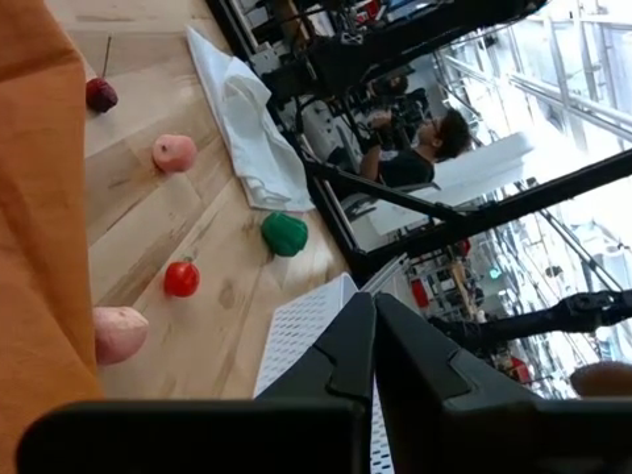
I need to know which is nearer the camera, the surface at <21, 54> or the surface at <620, 260>. surface at <21, 54>
What distance is there between the surface at <562, 152> and the surface at <271, 212>? (Unit: inches) Just the number. 156.2
What's the distance from my viewpoint to the surface at <271, 212>? (Unit: inches) Just the number. 21.9
Next: the surface at <82, 344> or the surface at <150, 48>, which is closer to the camera? surface at <82, 344>
